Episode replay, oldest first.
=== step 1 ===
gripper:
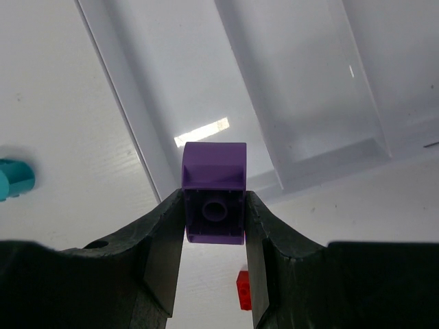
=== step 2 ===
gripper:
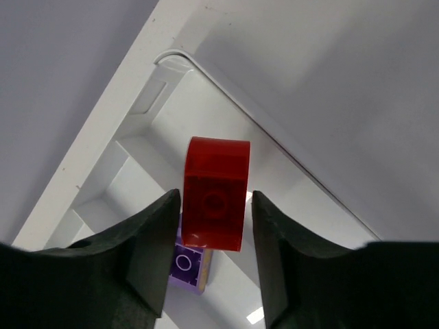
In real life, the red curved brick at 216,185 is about 5.8 centimetres long.
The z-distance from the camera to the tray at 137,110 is 19.4 centimetres.
